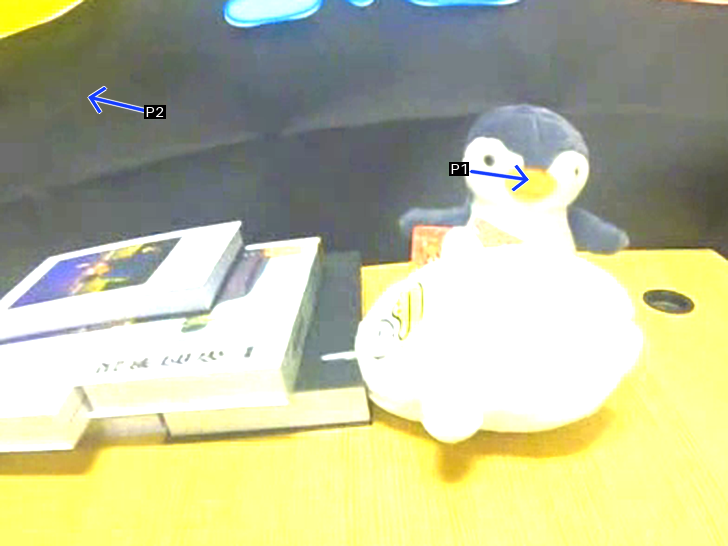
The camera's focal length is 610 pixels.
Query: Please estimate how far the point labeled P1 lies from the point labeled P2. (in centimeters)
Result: 55.4 cm.
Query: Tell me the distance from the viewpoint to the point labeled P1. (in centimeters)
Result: 45.8 cm.
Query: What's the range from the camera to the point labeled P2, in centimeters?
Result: 70.2 cm.
